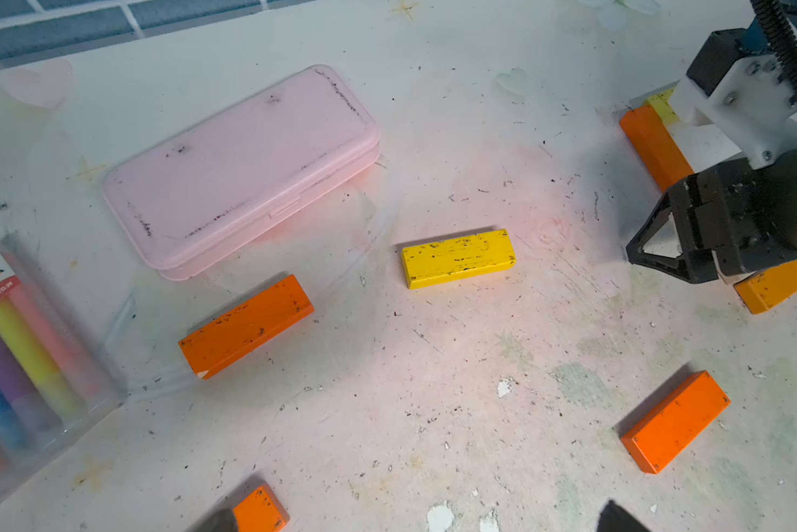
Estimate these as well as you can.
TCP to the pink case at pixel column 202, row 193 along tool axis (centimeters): 20.7
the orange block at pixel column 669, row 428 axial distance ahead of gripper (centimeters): 14.2
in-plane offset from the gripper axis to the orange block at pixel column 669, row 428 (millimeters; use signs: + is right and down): (189, 113)
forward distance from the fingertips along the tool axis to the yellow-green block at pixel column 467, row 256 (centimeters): 21.3
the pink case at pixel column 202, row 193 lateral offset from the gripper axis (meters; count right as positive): -0.155
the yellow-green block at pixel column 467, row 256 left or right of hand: right
